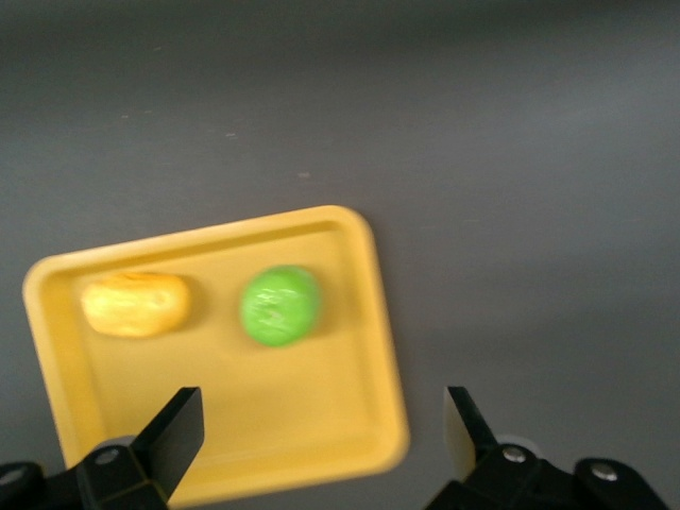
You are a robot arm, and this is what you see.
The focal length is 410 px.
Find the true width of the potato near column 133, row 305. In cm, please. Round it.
6 cm
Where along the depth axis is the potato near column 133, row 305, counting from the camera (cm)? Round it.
37 cm
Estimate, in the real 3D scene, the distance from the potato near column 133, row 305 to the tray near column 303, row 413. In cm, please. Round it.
20 cm
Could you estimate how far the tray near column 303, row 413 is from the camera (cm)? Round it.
42 cm
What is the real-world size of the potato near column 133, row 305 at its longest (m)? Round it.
0.09 m
